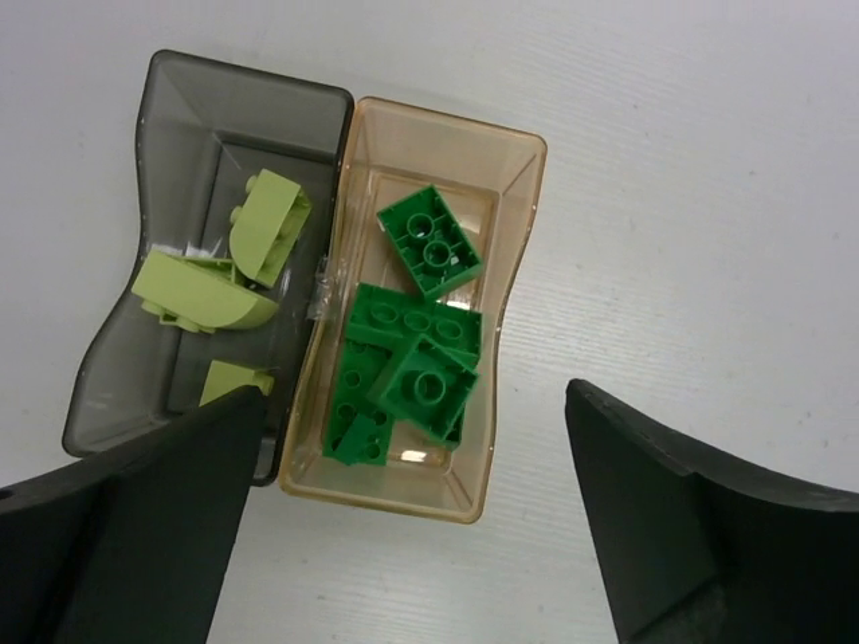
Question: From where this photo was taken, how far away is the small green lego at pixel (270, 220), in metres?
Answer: 0.234m

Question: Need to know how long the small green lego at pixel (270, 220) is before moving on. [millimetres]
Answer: 45mm

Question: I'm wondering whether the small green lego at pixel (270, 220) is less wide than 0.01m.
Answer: No

